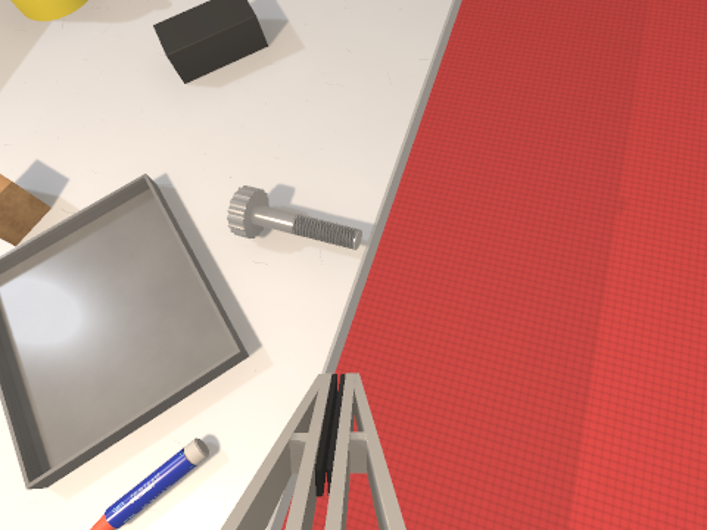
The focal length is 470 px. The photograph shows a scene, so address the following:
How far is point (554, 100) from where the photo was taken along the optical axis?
1502 mm

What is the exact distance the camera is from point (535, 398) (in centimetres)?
117.2

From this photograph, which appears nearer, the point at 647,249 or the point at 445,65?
the point at 647,249

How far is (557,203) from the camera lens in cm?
136.3

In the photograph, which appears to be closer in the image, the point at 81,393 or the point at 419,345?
the point at 81,393

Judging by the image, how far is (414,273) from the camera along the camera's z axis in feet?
4.436

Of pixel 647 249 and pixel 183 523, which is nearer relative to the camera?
pixel 183 523

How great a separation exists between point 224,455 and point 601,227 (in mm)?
1297

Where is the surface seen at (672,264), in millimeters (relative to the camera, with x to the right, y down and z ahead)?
(872, -2, 1242)

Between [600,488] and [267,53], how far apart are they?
1.157 metres

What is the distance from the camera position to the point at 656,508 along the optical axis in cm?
104.0

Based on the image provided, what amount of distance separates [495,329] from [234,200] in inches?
41.13

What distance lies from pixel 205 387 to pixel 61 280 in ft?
0.502

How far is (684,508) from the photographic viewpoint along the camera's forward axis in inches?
40.57

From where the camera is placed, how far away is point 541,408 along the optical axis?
116.0 cm

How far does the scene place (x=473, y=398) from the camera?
3.925ft

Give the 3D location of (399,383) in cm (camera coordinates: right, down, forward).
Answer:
(12.4, 31.1, 124.1)
